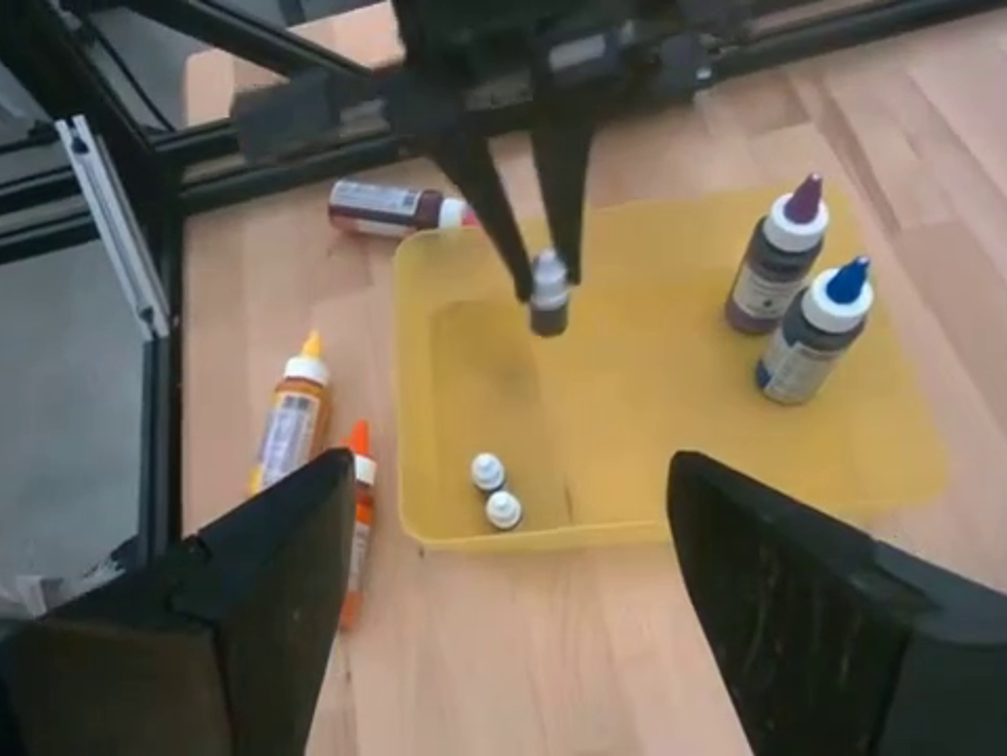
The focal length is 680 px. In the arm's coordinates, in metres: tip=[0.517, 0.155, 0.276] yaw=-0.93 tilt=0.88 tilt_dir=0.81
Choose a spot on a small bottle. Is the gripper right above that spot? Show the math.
Small bottle: at (296, 421)
Going straight down, the gripper lands at: (580, 669)
Gap right in the picture ~ -0.154 m
Gap up in the picture ~ 0.133 m
Picture right, in the arm's axes = (cos(yaw), sin(yaw)) = (cos(-0.93), sin(-0.93)) = (0.598, -0.802)
Picture up, in the arm's axes = (-sin(yaw), cos(yaw)) = (0.802, 0.598)
Move = gap right * picture right + gap up * picture up = -0.154 * (0.598, -0.802) + 0.133 * (0.802, 0.598) = (0.015, 0.203) m
New position = tip + move = (0.517, 0.155) + (0.015, 0.203) = (0.532, 0.358) m
Length of the move = sqrt(0.015**2 + 0.203**2) = 0.204 m
Lined up (within 0.02 m)? 0.204 >= 0.02, so no
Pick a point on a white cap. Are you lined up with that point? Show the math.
White cap: at (502, 507)
Going straight down, the gripper lands at: (580, 669)
Gap right in the picture ~ -0.035 m
Gap up in the picture ~ 0.079 m
Picture right, in the arm's axes = (cos(yaw), sin(yaw)) = (cos(-0.93), sin(-0.93)) = (0.598, -0.802)
Picture up, in the arm's axes = (-sin(yaw), cos(yaw)) = (0.802, 0.598)
Move = gap right * picture right + gap up * picture up = -0.035 * (0.598, -0.802) + 0.079 * (0.802, 0.598) = (0.042, 0.075) m
New position = tip + move = (0.517, 0.155) + (0.042, 0.075) = (0.559, 0.230) m
Length of the move = sqrt(0.042**2 + 0.075**2) = 0.086 m
Lined up (within 0.02 m)? 0.086 >= 0.02, so no
